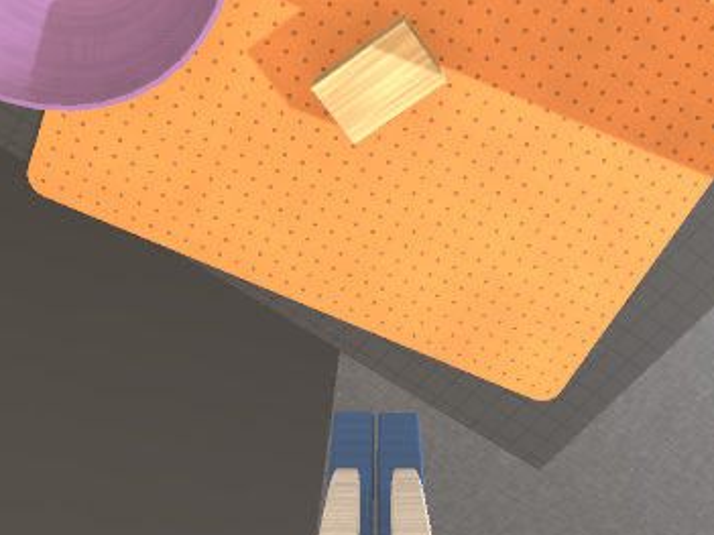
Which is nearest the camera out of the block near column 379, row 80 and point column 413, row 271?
The block near column 379, row 80 sits closer.
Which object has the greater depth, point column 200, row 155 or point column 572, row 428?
Point column 572, row 428 is more distant.
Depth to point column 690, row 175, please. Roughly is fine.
Roughly 39 centimeters.
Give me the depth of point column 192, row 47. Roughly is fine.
About 33 centimeters.
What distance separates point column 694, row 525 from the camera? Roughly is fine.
Around 148 centimeters.
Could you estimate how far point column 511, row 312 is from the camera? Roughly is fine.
Roughly 44 centimeters from the viewpoint.
